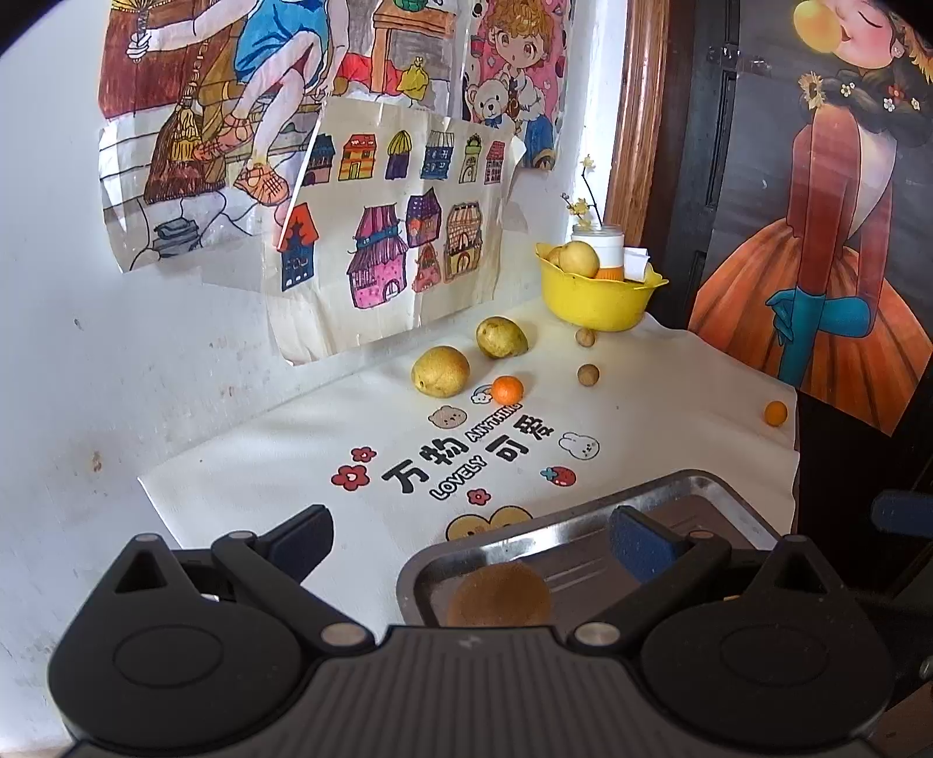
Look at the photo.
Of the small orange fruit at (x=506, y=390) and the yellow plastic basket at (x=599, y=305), the small orange fruit is less tall.
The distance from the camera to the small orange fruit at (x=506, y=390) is 0.453 m.
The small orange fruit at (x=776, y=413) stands 0.027 m high.
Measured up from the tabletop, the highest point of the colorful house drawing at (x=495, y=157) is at 0.260 m.
